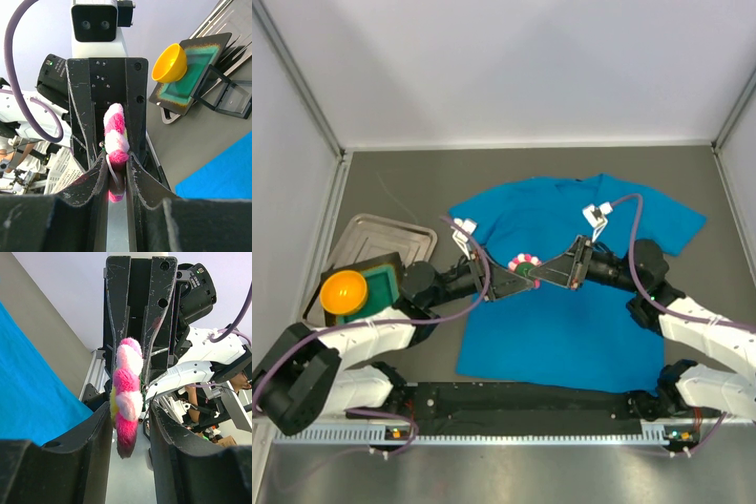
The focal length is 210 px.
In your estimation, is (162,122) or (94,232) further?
(162,122)

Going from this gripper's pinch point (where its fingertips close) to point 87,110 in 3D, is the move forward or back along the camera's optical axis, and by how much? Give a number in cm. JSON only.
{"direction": "forward", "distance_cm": 3.2}

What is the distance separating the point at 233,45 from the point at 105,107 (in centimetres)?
40.8

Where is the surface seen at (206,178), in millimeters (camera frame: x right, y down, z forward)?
(147, 95, 375)

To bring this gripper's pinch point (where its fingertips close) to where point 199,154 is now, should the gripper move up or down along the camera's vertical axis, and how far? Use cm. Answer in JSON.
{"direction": "down", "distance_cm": 3.6}

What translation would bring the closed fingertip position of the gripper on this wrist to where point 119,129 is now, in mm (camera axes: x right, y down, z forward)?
(2, -19, -24)

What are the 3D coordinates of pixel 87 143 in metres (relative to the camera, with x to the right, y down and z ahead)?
(-0.032, 0.015, 0.172)

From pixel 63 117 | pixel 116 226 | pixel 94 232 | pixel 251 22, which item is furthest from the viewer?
pixel 116 226

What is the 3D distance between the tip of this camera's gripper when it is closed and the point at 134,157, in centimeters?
2.2

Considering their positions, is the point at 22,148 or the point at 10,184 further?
the point at 10,184

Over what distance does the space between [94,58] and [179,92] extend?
390 mm

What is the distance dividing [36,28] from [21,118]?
0.370 m

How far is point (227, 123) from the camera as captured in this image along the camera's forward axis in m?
0.387

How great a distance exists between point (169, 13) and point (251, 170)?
0.549 m

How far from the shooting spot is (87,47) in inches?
8.01

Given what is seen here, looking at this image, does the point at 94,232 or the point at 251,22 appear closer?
the point at 94,232

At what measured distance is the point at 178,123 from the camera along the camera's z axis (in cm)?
51.6

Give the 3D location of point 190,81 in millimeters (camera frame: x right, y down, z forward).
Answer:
(164, -111, 522)

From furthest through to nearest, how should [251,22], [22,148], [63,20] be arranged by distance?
[22,148] > [63,20] > [251,22]

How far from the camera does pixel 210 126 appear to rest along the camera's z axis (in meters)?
0.422

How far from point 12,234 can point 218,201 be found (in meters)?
0.033

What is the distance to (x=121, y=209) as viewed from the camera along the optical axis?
1.880 ft

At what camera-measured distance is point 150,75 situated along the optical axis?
765mm

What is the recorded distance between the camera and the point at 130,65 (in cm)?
19.6

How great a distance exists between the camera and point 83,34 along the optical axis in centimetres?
19.7

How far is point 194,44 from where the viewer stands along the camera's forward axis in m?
0.555

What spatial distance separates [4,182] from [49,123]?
2.833m
